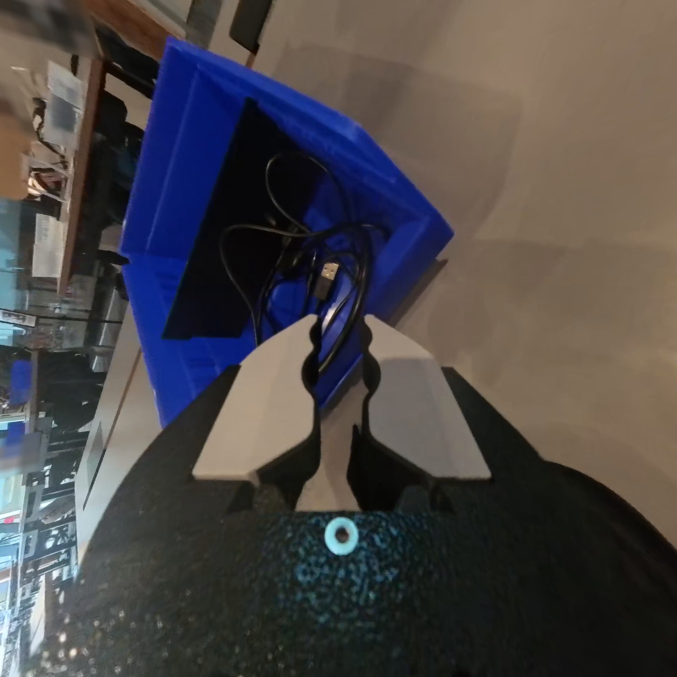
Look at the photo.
the blue bin located at <399, 190> vs the point at <43, 520> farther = The point at <43, 520>.
the point at <348, 541> z-depth = 52 mm.
the point at <411, 88> depth from viewpoint = 200 mm.
which farther the point at <519, 206> or the point at <89, 234> = The point at <89, 234>.
depth order the point at <199, 12> vs the point at <319, 311> - farther = The point at <199, 12>.
direct distance the point at <43, 520>–the blue bin located at <399, 190> = 5654 mm.
